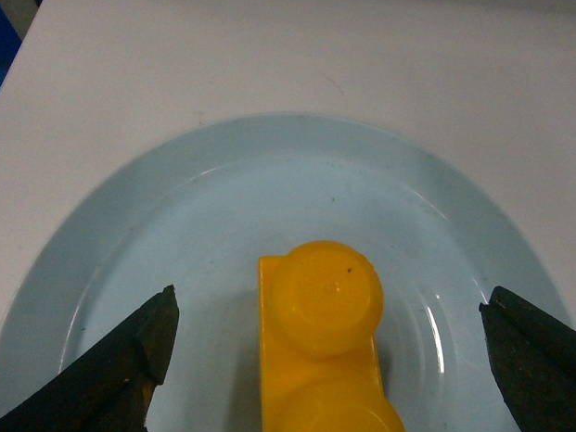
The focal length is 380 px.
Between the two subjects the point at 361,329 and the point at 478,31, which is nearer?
the point at 361,329

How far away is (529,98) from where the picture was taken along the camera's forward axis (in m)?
0.205

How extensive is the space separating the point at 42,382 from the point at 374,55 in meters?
0.208

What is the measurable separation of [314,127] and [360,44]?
81 millimetres

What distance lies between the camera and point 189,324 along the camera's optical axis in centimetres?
12.8

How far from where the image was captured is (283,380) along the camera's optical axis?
8.8 cm

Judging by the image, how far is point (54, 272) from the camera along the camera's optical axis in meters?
0.126

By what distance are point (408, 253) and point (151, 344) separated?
0.101 metres

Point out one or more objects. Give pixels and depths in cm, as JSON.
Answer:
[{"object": "pale blue plate", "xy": [270, 176], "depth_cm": 16.0}, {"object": "yellow block", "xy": [321, 362], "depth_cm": 8.7}]

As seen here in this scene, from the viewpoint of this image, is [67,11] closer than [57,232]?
No

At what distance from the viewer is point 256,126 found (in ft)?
0.524

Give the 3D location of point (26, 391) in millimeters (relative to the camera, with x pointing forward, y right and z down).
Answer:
(110, -76, 51)

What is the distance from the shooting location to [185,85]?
185 mm

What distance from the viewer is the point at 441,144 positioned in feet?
0.594

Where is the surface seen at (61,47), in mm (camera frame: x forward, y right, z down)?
(190, -112, -84)

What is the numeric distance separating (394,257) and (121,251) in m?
0.103

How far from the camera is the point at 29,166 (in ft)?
0.508

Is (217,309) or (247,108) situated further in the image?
(247,108)
